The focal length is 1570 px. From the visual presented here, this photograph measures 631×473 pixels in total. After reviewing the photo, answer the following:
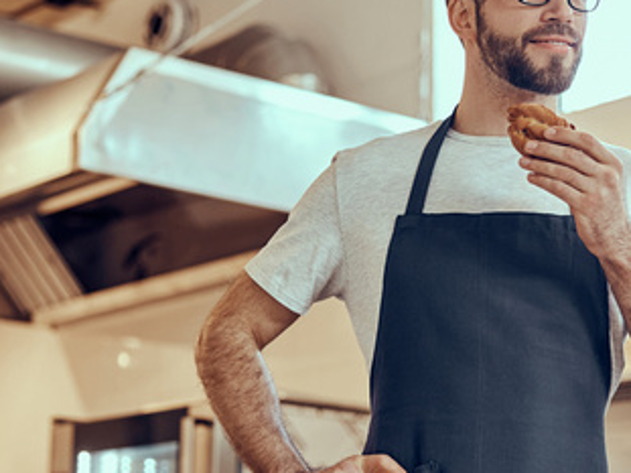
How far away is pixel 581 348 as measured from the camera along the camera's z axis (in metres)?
1.68

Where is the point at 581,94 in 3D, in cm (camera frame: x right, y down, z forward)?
(81, -43, 478)

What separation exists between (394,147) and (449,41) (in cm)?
336

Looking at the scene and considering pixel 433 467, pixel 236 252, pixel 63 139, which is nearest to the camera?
pixel 433 467

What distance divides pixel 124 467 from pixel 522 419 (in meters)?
3.61

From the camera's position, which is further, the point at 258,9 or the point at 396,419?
the point at 258,9

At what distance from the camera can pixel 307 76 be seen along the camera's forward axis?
5.22m

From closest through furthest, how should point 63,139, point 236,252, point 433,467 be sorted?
point 433,467
point 63,139
point 236,252

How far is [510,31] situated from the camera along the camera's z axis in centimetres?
185

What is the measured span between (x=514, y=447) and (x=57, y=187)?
9.91 ft

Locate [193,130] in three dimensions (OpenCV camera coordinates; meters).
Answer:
(-0.34, -0.30, 4.49)

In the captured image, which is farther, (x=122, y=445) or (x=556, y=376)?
(x=122, y=445)

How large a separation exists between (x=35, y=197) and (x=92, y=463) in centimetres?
107

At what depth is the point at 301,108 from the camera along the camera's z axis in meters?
4.72

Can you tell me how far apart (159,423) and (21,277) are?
1.12 meters

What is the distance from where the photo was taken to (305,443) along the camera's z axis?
475 cm

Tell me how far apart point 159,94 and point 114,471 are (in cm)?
137

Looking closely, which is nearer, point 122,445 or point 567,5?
point 567,5

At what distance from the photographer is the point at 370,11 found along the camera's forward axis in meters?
5.45

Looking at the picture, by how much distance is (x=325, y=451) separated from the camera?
15.9ft

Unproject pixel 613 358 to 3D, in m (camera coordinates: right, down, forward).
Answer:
(0.34, 0.14, 1.75)

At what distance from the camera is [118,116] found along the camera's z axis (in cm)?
436

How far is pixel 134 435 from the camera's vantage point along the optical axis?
495 centimetres
